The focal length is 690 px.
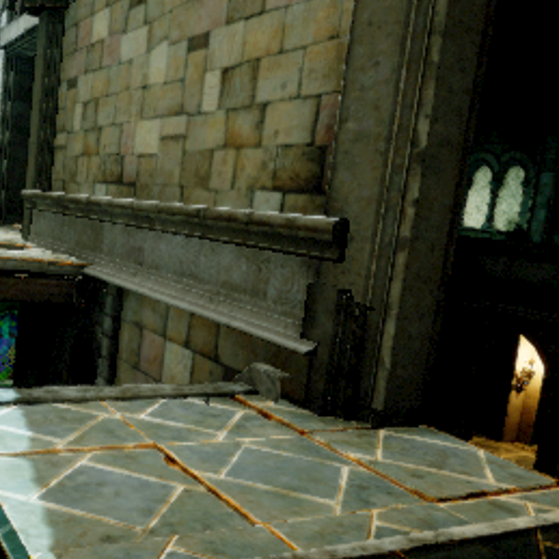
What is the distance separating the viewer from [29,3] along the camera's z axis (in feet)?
35.1

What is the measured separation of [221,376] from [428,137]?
8.12ft

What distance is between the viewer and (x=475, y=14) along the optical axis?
4825 millimetres

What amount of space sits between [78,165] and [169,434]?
22.8 ft

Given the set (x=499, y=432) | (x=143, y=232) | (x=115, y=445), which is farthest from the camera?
(x=499, y=432)

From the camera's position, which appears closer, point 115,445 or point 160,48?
point 115,445

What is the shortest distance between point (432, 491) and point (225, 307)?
2678 mm

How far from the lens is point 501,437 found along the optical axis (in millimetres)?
19865

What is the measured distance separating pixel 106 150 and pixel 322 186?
4.52 meters

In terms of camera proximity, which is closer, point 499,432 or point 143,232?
point 143,232

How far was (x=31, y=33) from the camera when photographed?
12574mm

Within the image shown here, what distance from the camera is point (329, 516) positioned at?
321 cm

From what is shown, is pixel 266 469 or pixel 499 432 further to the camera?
pixel 499 432

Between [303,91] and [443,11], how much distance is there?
155 centimetres

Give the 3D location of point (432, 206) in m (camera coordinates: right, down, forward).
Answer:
(0.94, -0.47, 4.86)

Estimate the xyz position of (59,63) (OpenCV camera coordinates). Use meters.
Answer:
(-3.59, -3.49, 10.82)

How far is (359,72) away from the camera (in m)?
4.94

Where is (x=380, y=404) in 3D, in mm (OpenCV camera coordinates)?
(625, 844, 4828)

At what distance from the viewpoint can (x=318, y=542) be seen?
2924mm

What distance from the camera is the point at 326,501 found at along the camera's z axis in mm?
3432

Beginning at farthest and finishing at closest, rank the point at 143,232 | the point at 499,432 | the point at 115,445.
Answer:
1. the point at 499,432
2. the point at 143,232
3. the point at 115,445

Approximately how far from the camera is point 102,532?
2.71m

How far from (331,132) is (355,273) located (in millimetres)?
1354
